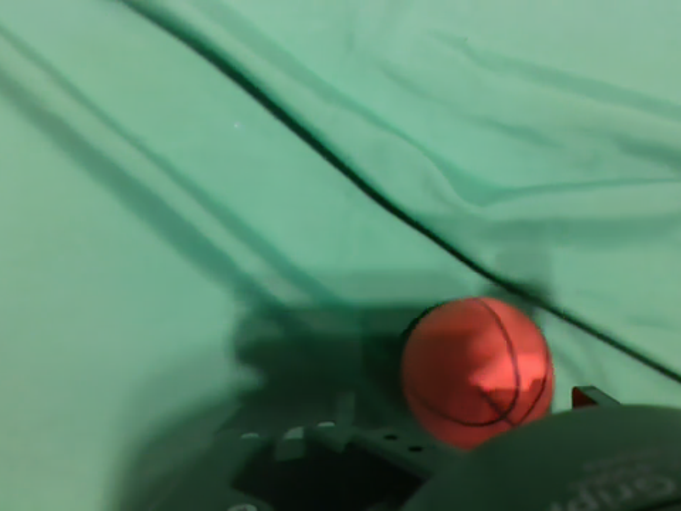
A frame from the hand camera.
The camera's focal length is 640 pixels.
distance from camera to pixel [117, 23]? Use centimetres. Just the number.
25.6

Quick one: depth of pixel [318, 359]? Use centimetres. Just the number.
27.5

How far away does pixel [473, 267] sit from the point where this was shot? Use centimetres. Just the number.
28.1

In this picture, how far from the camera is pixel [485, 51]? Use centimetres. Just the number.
28.0

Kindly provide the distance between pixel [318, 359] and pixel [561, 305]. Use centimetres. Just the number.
11.0

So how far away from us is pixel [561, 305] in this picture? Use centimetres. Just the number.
28.4

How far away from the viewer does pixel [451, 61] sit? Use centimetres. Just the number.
27.8

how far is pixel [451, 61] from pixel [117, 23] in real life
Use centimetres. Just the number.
13.8

